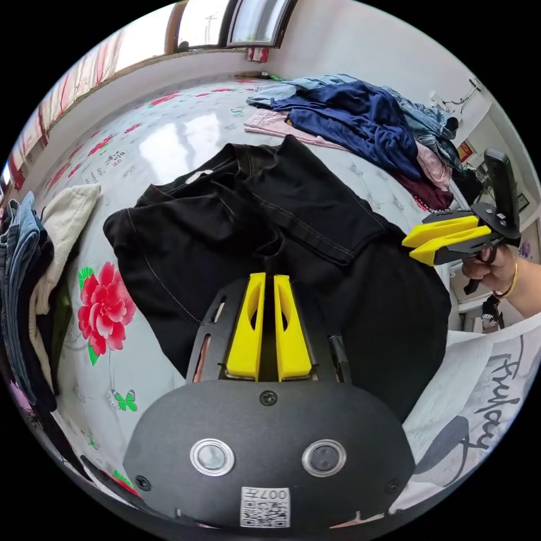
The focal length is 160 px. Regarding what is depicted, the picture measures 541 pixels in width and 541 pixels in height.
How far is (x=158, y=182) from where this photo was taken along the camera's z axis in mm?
261

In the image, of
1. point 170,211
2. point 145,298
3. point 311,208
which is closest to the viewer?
point 145,298

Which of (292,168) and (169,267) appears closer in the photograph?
(169,267)

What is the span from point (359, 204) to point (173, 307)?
382 mm

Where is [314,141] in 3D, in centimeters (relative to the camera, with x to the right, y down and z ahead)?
(13.1, -42.5, 38.7)

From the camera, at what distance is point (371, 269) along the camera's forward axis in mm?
253

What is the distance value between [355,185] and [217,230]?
365 mm

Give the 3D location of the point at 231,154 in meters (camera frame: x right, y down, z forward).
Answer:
(-0.095, -0.272, 0.289)

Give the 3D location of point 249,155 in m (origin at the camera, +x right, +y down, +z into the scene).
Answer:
(-0.053, -0.271, 0.295)

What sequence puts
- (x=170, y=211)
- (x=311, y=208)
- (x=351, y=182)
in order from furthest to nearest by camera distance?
1. (x=351, y=182)
2. (x=311, y=208)
3. (x=170, y=211)

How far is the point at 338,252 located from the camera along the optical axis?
0.25 m

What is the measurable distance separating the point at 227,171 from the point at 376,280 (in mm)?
357

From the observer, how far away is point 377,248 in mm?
267

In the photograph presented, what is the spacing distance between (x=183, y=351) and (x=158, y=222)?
203 mm

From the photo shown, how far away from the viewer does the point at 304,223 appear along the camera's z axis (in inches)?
10.05

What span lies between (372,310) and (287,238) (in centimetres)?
18.8

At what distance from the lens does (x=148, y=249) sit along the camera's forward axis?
0.20 meters

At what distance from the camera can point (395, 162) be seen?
1.291 ft

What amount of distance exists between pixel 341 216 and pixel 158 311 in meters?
0.34

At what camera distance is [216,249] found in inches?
8.76

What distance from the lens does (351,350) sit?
208 millimetres

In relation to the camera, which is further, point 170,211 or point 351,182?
point 351,182

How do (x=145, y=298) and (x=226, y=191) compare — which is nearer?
(x=145, y=298)
